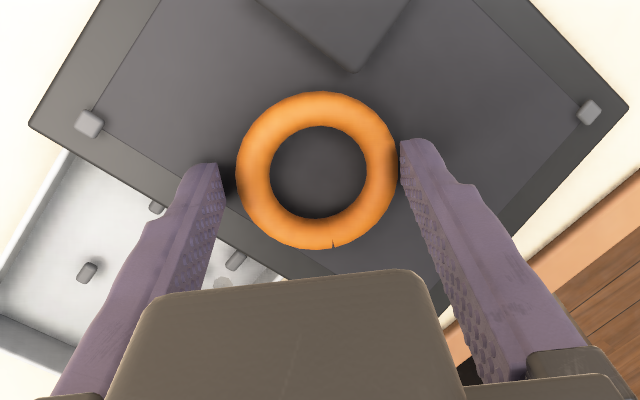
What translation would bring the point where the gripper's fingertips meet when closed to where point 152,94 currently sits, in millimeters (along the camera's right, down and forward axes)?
(-53, -25, -12)

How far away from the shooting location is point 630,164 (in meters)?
0.201

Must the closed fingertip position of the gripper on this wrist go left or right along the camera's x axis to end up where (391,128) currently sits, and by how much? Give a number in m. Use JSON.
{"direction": "right", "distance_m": 0.030}

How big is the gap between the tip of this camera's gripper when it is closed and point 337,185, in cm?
1.4

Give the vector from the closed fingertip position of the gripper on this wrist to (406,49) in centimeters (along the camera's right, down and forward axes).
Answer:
(3.4, -4.3, -0.5)

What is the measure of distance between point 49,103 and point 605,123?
20.8cm

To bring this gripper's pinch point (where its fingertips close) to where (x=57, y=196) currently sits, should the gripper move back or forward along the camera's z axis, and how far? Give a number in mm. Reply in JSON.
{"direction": "forward", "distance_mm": 29}

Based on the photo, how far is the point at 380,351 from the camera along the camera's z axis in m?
0.041

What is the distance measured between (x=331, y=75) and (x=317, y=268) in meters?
0.078

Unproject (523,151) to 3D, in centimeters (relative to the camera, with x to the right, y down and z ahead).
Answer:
(8.1, -1.9, 18.4)

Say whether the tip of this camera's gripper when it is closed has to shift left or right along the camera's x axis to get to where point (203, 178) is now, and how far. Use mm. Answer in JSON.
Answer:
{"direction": "left", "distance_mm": 35}

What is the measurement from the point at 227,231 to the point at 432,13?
0.357 ft

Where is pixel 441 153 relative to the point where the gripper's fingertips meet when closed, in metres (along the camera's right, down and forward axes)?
(0.050, -0.008, 0.011)

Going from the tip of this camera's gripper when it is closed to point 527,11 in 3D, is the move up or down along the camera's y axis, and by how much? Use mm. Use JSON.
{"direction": "up", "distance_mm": 57}

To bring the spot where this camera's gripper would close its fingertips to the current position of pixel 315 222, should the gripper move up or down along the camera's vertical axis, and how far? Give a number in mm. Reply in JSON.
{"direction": "down", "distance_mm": 19}

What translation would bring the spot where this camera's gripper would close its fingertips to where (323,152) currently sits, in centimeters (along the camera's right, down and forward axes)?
(0.5, -0.7, 0.4)

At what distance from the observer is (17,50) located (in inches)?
6.70

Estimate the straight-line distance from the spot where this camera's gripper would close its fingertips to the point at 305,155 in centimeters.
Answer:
0.7

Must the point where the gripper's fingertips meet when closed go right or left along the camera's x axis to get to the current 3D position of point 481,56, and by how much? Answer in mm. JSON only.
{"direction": "right", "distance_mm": 62}

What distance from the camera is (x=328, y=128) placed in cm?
16.9
